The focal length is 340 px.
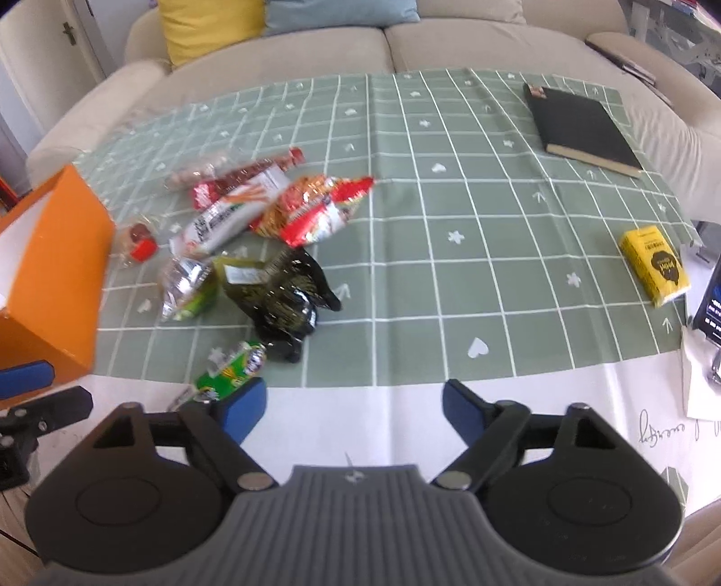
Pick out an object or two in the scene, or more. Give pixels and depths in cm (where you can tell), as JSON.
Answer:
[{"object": "yellow small box", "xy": [654, 266]}, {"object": "black book", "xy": [581, 126], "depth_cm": 33.2}, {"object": "phone", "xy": [710, 302]}, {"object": "green stick", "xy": [230, 370], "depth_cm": 20.8}, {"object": "beige sofa", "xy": [388, 50], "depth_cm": 58.2}]

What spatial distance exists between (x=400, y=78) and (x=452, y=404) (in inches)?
21.32

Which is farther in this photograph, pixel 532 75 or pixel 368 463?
pixel 532 75

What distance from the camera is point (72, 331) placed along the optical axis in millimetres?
227

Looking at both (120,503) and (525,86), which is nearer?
(120,503)

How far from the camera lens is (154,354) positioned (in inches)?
9.67

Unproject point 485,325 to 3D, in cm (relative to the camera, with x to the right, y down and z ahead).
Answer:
(9.1, 1.5, 22.6)

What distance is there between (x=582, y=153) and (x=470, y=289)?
0.832 ft

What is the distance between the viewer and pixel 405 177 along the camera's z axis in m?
0.315

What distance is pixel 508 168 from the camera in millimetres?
310

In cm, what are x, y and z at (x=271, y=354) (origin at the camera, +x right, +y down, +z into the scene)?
(-6.0, 3.6, 23.4)

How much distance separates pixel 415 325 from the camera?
0.233 meters

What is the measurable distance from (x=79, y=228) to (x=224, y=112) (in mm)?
331

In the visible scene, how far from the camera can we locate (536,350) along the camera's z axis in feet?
0.688

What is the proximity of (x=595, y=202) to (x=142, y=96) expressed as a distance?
3.738ft

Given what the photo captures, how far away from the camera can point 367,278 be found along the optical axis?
258 millimetres

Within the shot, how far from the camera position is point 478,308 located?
233mm

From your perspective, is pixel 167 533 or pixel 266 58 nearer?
pixel 167 533
